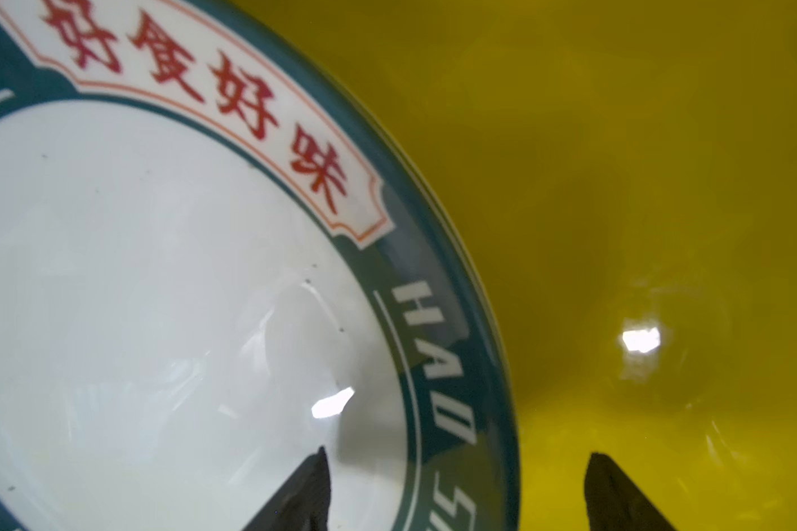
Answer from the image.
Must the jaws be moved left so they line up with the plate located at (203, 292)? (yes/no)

Yes

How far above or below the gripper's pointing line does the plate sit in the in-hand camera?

0.038 meters up.

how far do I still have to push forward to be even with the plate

Close to 0.019 meters.

